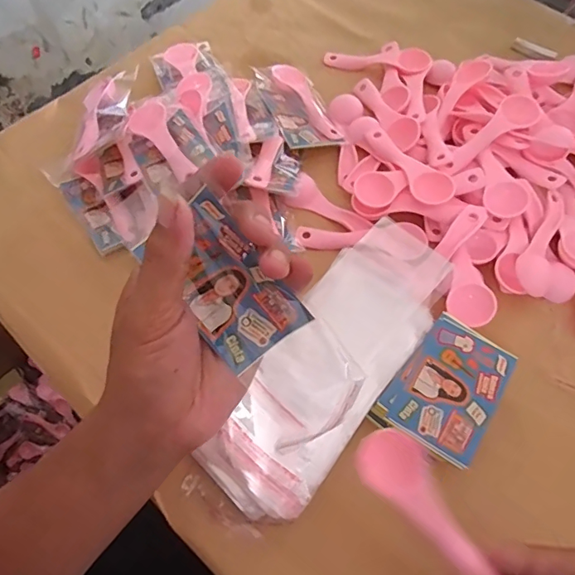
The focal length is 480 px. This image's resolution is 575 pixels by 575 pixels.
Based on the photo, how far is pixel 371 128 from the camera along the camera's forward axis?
18.15 inches

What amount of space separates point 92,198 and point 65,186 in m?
0.029

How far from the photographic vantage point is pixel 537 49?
0.546 m

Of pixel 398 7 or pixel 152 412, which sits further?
pixel 398 7

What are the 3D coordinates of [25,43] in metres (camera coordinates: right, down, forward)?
(-0.520, -0.484, 0.946)

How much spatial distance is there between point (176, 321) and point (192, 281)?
0.035m

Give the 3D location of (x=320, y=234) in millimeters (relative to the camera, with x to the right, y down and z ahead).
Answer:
(29, -48, 426)

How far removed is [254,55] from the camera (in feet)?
1.772

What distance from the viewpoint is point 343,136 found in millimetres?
469

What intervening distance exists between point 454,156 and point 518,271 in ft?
0.404

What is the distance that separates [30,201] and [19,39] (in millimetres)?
697

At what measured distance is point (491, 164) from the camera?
16.98 inches

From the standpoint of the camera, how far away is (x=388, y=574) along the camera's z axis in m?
0.285

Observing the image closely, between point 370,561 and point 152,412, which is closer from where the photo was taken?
point 152,412

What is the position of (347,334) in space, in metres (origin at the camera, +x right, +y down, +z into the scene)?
(0.046, 0.036, 0.365)

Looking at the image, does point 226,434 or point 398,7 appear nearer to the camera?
point 226,434

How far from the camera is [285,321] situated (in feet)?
0.869

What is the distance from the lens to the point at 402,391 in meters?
0.338

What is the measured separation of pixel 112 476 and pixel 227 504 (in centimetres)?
9.4

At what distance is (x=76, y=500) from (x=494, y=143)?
0.432 meters

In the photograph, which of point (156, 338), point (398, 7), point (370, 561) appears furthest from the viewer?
point (398, 7)

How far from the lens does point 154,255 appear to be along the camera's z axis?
0.225 meters

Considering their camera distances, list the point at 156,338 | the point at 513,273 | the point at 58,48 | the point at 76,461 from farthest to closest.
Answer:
the point at 58,48 → the point at 513,273 → the point at 76,461 → the point at 156,338
